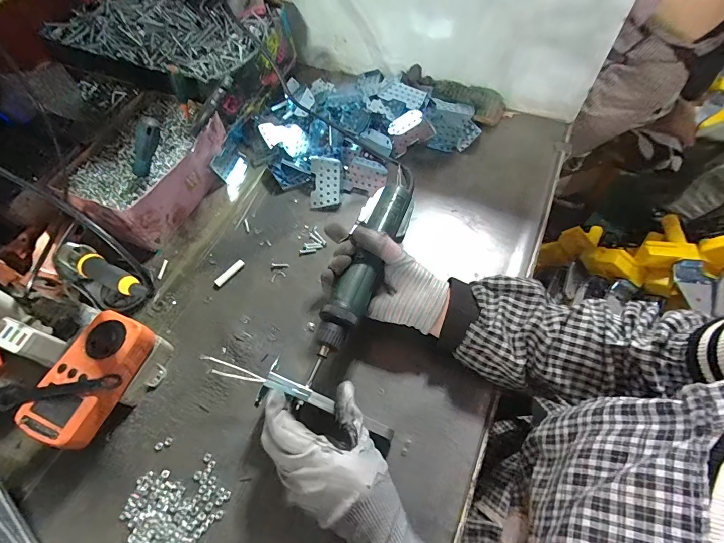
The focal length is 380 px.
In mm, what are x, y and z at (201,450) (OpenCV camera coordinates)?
(-167, 186, 400)

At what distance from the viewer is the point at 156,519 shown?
0.367 m

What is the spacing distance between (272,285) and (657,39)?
1.204 meters

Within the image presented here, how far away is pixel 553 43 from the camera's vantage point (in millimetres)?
567

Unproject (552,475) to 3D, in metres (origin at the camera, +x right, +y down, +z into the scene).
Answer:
(0.147, 0.158, 0.297)

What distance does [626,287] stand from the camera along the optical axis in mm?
1012

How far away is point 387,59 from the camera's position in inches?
28.38

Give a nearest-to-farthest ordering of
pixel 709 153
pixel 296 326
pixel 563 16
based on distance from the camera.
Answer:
pixel 296 326
pixel 563 16
pixel 709 153

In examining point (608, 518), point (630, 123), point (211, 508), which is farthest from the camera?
point (630, 123)

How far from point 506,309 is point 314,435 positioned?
0.741ft

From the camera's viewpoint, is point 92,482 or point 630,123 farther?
point 630,123

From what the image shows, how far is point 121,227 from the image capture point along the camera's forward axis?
507 millimetres

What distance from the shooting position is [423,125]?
604 mm

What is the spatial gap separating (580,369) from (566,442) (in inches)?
4.12

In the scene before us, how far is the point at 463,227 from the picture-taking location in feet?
1.814

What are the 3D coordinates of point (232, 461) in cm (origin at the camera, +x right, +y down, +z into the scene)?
(-13.2, 19.4, 39.3)

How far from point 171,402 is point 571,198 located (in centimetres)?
155.8

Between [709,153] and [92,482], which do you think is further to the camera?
[709,153]

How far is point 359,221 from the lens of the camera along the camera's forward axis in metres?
0.447

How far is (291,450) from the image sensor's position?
30.7 centimetres

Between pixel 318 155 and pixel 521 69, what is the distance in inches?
14.09

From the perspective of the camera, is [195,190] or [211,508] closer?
[211,508]

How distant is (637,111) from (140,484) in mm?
1383
